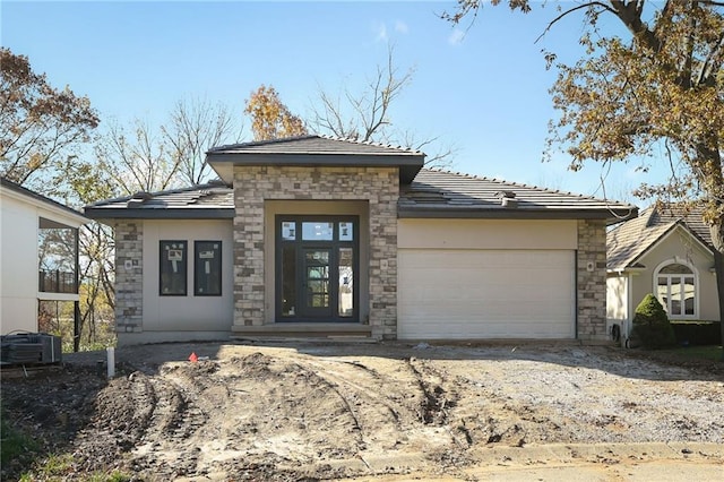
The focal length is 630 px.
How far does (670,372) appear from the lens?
39.6ft

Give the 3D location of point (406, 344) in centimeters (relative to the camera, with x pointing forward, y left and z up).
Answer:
(1445, -102, -237)

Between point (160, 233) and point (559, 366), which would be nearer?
point (559, 366)

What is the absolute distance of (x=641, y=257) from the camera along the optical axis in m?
20.6

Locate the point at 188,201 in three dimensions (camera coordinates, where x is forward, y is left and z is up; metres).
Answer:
(15.98, 4.40, 0.99)

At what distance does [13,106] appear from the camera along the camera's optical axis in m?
26.3

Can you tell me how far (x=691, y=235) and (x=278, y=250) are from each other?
13517 millimetres

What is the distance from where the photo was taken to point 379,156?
14734 millimetres

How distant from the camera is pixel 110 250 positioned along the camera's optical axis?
3253cm

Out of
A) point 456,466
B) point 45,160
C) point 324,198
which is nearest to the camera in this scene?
point 456,466

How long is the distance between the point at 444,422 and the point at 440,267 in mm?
7428

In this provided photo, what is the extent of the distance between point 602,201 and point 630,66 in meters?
3.69

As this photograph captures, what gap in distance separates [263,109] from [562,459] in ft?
90.1

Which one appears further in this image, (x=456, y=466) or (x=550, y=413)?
(x=550, y=413)

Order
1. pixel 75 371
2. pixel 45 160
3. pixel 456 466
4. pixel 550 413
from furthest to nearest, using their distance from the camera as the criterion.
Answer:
pixel 45 160, pixel 75 371, pixel 550 413, pixel 456 466

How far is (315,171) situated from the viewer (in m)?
15.1

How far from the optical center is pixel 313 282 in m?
16.4

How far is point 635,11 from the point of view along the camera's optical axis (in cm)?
1445

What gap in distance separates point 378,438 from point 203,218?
31.0 feet

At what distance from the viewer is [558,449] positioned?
23.2 feet

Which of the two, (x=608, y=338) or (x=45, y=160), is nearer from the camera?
(x=608, y=338)

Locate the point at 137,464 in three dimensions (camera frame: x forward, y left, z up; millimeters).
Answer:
(6277, 2236, -2225)

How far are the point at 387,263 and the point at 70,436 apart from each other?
892cm
